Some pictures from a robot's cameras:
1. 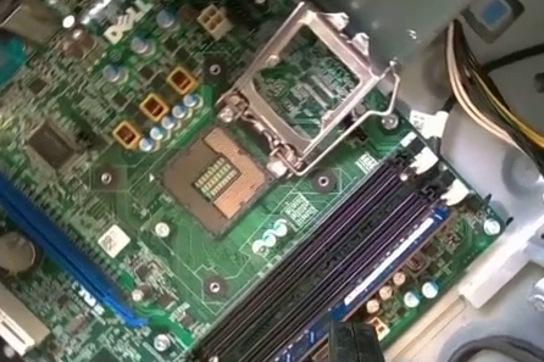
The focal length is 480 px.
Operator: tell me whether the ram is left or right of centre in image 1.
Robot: right
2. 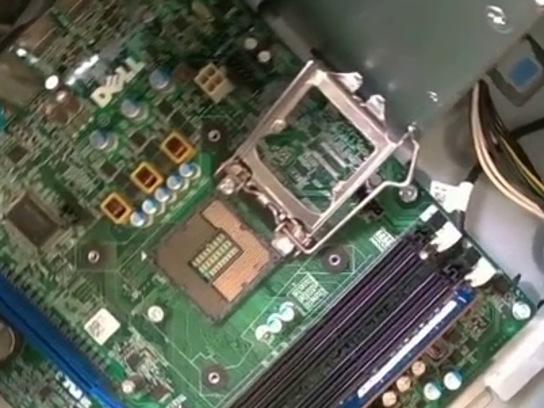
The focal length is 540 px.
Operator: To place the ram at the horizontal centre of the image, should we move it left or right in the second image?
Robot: left
